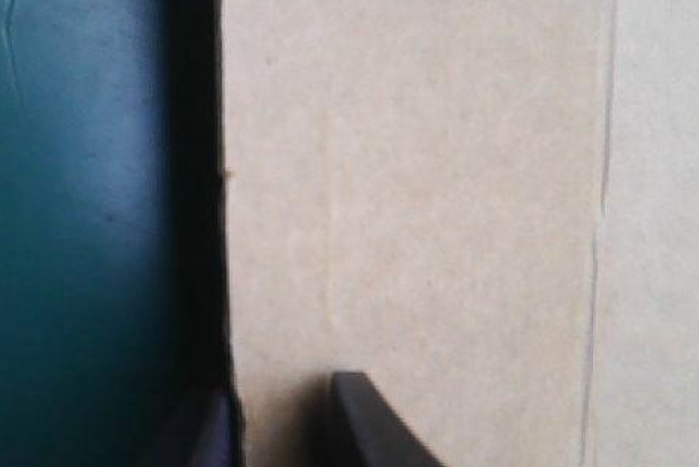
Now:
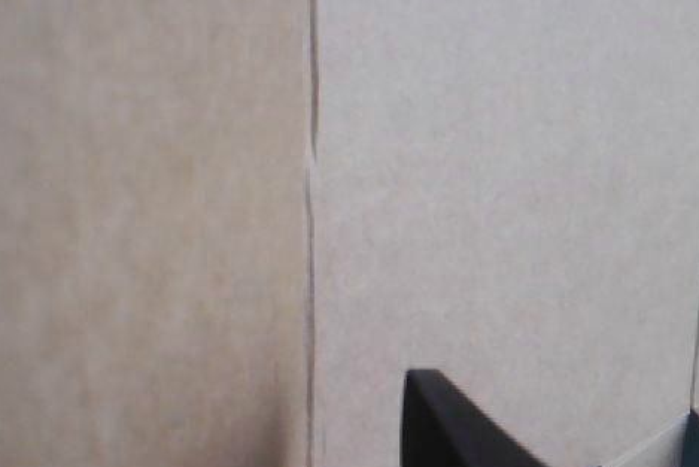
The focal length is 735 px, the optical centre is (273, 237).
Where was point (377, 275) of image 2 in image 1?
[654, 319]
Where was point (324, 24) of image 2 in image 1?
[618, 107]
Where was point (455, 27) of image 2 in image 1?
out of view
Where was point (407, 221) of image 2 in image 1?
[686, 276]
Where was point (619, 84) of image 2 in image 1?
out of view
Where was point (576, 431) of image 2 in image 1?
out of view
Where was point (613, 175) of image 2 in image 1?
out of view
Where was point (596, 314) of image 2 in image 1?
out of view
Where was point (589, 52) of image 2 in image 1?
out of view
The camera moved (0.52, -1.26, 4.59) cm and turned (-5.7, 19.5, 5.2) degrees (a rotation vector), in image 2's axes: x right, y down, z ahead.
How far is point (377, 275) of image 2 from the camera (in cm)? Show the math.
Same point in image 1: (654, 319)
Lens distortion: small
Corrected for the turn = (654, 319) rotated by (5.7, -19.5, -5.2) degrees = (376, 220)
Parallax in y = 220 - 275 = -55 px
Pixels from centre = 220 - 237 = -17 px
Depth = (focal length * move down - pixels from centre * move ahead) / parallax = (735 * (-1.26) - (-17) * 4.59) / (-55) = (-926.1 - (-78.03)) / (-55) = -848.07 / (-55) = 15.4 cm
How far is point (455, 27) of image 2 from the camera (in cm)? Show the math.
Same point in image 1: out of view, so can't triangulate
Depth by eye ≈ 15.3 cm
